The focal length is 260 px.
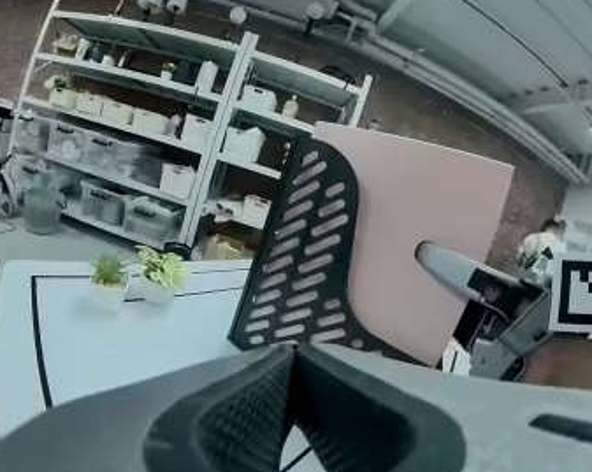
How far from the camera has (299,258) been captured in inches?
13.09

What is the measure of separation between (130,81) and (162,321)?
8.875ft

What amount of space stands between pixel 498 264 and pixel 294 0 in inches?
168.44

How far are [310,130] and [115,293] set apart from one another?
196.2 cm

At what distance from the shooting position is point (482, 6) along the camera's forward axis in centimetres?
149.3

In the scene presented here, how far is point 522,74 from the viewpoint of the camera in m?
2.064

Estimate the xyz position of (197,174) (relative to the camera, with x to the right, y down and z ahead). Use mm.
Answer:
(-780, -483, 1988)

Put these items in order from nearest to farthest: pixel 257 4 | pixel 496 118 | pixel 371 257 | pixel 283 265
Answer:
pixel 371 257 → pixel 283 265 → pixel 257 4 → pixel 496 118

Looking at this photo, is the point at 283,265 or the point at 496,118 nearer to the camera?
the point at 283,265

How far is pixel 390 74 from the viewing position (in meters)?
2.567

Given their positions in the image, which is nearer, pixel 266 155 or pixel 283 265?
pixel 283 265

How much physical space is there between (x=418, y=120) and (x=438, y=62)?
2.716ft

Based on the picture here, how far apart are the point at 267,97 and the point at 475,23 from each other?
2.066 metres

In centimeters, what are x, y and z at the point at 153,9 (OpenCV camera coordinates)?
(-126.0, -198.9, 169.9)

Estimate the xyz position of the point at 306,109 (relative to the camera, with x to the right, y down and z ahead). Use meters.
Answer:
(0.112, -1.297, 2.542)

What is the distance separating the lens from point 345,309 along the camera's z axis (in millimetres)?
304

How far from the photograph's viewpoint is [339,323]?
309 millimetres

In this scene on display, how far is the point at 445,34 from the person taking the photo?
2.080 m

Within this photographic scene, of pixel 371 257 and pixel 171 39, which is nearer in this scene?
pixel 371 257

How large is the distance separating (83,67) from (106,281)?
271.5 cm

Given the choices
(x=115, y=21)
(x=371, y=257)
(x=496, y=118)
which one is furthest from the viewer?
(x=496, y=118)

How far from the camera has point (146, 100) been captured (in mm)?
2317

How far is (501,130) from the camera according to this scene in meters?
2.882
